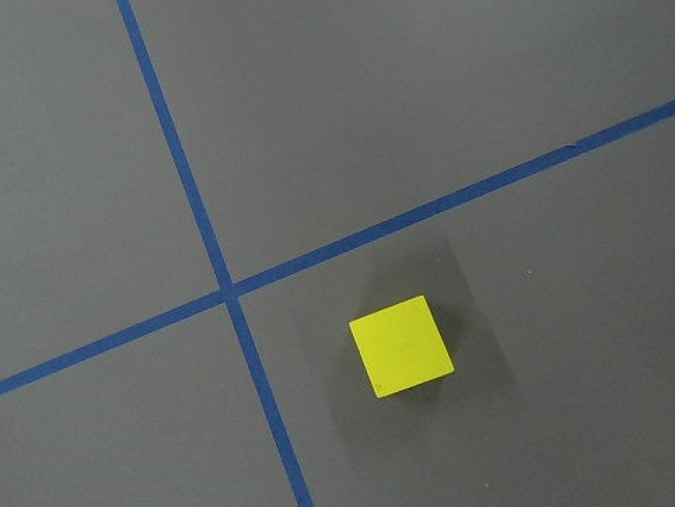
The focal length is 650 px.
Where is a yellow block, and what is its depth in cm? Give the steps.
Location: (399, 342)
Edge pixels: (387, 309), (416, 385)
Apparent span = √((416 − 387)² + (385 − 309)²) = 81 px
Physical span ≈ 4.8 cm
Depth = focal length × physical span / apparent span = 650 × 4.8 / 81 = 38.5 cm
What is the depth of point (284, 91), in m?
0.507
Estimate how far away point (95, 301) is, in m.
0.495
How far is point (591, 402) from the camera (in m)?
0.425
